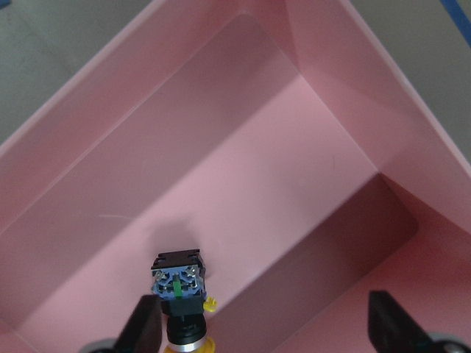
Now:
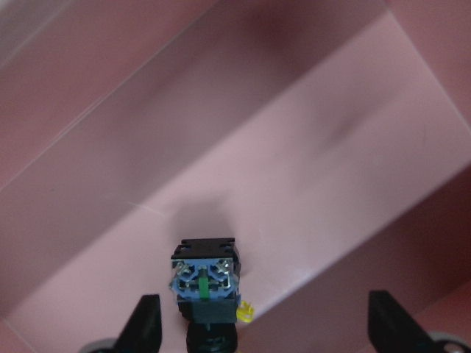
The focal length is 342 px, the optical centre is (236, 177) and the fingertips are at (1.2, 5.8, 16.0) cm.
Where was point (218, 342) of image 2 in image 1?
[191, 329]
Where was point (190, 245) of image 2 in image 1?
[165, 257]
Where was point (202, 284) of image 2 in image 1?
[175, 286]
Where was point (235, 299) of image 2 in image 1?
[201, 295]
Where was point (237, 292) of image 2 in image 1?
[203, 290]
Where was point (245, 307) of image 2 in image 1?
[210, 300]
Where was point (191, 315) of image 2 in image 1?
[169, 310]
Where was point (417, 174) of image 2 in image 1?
[331, 190]
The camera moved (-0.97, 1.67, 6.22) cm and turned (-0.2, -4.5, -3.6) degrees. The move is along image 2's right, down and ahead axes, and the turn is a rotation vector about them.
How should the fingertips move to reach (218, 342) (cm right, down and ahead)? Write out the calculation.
Same point in image 1: (191, 329)
Lens distortion: small
Without the rotation = (191, 329) rotated by (0.2, 4.5, 3.6) degrees = (209, 324)
Parallax in y = 324 − 342 = -18 px
Pixels from centre = 324 − 177 = 147 px
Depth = (focal length × move down − pixels from centre × move ahead) ÷ parallax = (342 × 1.67 − 147 × 6.22) ÷ (-18) = (571.14 − 914.34) ÷ (-18) = -343.2 ÷ (-18) = 19.1 cm
Right of the camera = (x − centre x) × depth ÷ focal length = (218 − 236) × 19.1 ÷ 342 = -1.0 cm
Down from the camera = (y − centre y) × depth ÷ focal length = (342 − 177) × 19.1 ÷ 342 = 9.2 cm
Offset = (right, down, depth) − fingertips = (-1.0, 9.2, 19.1) − (1.2, 5.8, 16.0) = (-2.2, 3.4, 3.1) cm
Between the fingers? no
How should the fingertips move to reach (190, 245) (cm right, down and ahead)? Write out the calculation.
Same point in image 1: (165, 257)
Lens distortion: small
Without the rotation = (165, 257) rotated by (0.2, 4.5, 3.6) degrees = (188, 251)
Parallax in y = 251 − 245 = 6 px, too small to triangulate
Depth by eye ≈ 19.4 cm
Right of the camera = (x − centre x) × depth ÷ focal length = (190 − 236) × 19.4 ÷ 342 = -2.6 cm
Down from the camera = (y − centre y) × depth ÷ focal length = (245 − 177) × 19.4 ÷ 342 = 3.9 cm
Offset = (right, down, depth) − fingertips = (-2.6, 3.9, 19.4) − (1.2, 5.8, 16.0) = (-3.8, -1.9, 3.4) cm
Between the fingers? no
